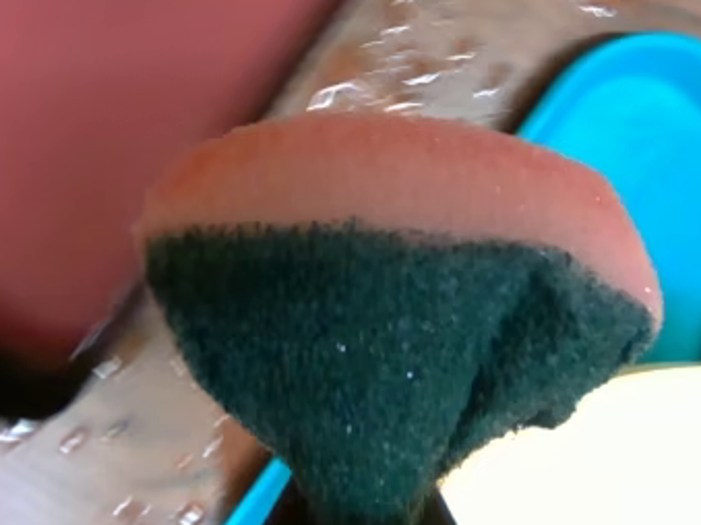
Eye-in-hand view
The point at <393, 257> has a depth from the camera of 6.0 centimeters.
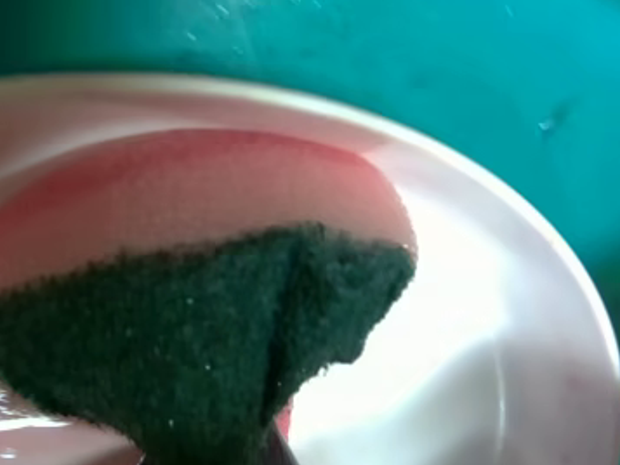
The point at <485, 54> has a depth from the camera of 9.3 centimeters.
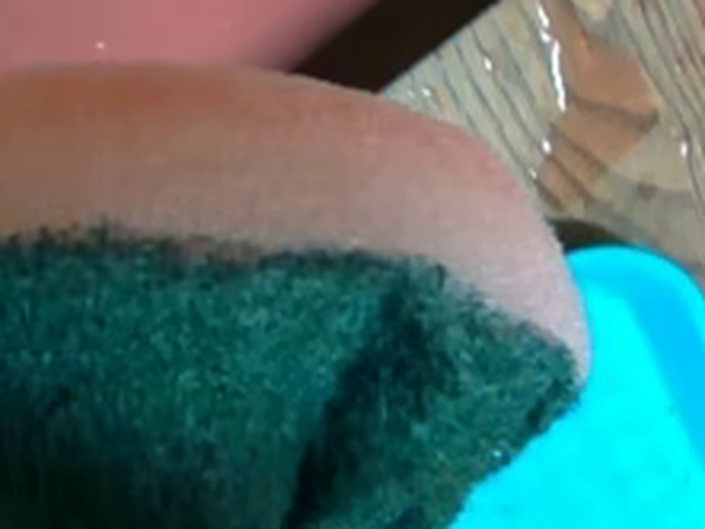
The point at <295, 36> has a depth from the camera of 26.8 centimeters.
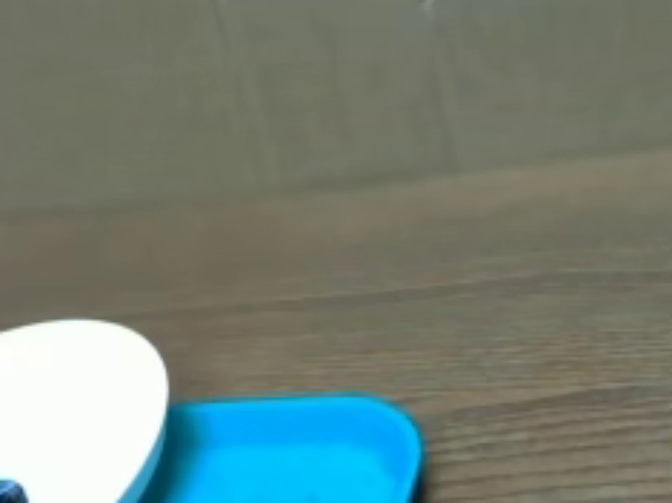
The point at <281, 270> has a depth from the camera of 58.4 centimeters.
